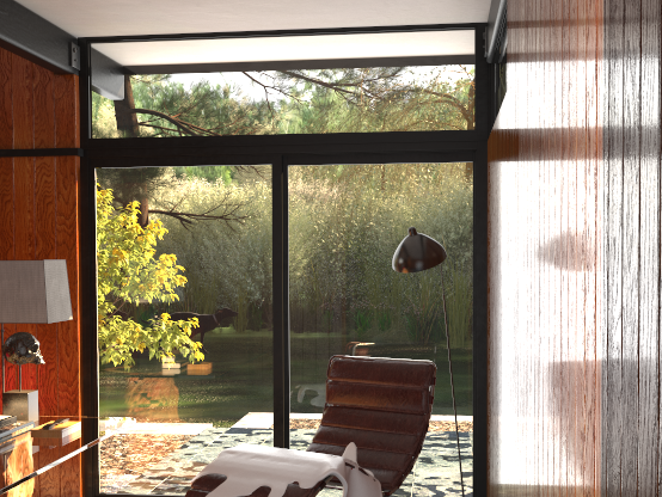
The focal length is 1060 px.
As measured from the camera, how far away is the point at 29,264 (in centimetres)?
457

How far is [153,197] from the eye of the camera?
575 cm

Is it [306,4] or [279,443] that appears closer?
[306,4]

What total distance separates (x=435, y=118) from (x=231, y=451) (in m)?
2.12

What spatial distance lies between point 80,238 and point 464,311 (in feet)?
6.94

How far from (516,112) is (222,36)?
2.72 m

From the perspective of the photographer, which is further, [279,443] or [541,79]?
[279,443]

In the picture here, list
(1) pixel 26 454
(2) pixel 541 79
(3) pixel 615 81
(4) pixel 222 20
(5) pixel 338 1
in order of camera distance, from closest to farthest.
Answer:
(3) pixel 615 81 < (2) pixel 541 79 < (1) pixel 26 454 < (5) pixel 338 1 < (4) pixel 222 20

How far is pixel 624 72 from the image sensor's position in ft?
4.51

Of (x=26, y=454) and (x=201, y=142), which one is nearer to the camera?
(x=26, y=454)

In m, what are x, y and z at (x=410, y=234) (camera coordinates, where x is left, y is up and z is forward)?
(-0.37, 0.06, 4.97)

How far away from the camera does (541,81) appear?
8.23 ft

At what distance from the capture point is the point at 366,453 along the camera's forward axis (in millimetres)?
4883

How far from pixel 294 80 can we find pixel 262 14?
0.47 meters

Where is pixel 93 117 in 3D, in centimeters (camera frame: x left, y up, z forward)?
(130, 71, 579)

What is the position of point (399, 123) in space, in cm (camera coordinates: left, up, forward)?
(-36, 65, 561)

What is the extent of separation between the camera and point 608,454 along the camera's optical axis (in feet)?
4.85

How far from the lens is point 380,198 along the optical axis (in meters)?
5.66

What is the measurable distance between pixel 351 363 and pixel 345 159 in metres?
1.16

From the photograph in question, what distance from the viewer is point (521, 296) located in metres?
3.13

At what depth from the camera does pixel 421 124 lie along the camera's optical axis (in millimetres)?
5604

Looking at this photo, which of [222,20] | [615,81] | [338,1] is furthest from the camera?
[222,20]

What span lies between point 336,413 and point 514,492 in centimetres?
182
